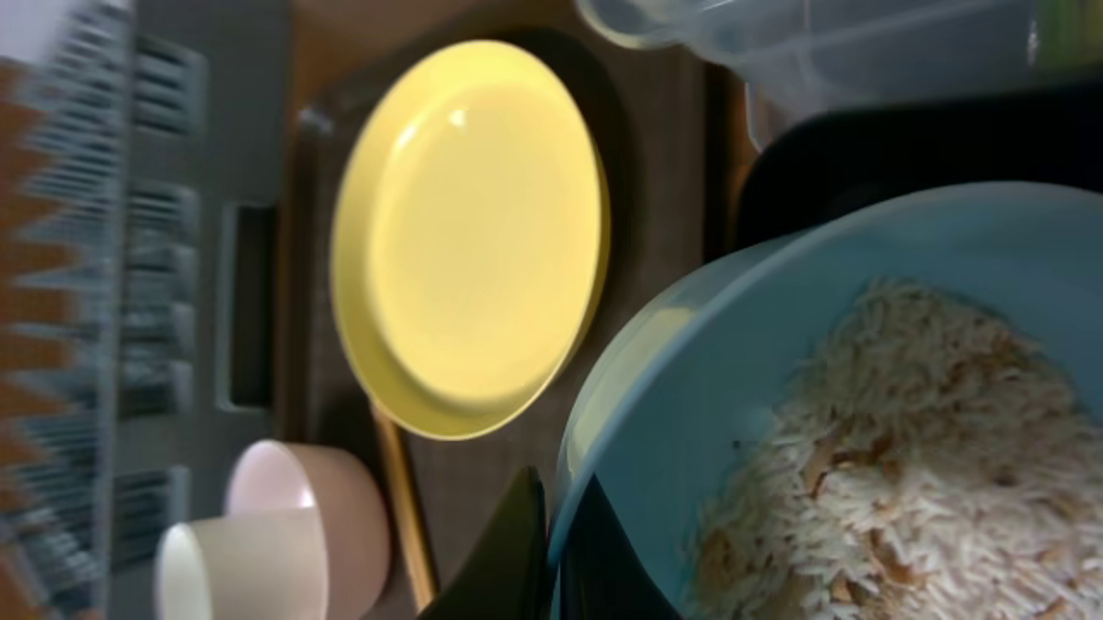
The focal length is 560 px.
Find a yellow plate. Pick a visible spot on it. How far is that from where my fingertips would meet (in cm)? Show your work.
Where the fingertips would meet: at (544, 512), depth ~ 9.5 cm
Yellow plate: at (473, 221), depth ~ 28.0 cm
Ahead = object depth - fingertip depth = 28.0 - 9.5 = 18.5 cm
Right of the fingertips ~ -3.6 cm
Down from the fingertips ~ -7.8 cm
Total distance = sqrt(ahead**2 + right**2 + down**2) = sqrt(18.5**2 + (-3.6)**2 + (-7.8)**2) = 20.4 cm
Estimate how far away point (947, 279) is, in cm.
11.4
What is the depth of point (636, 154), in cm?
22.1
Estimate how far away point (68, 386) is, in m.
0.67
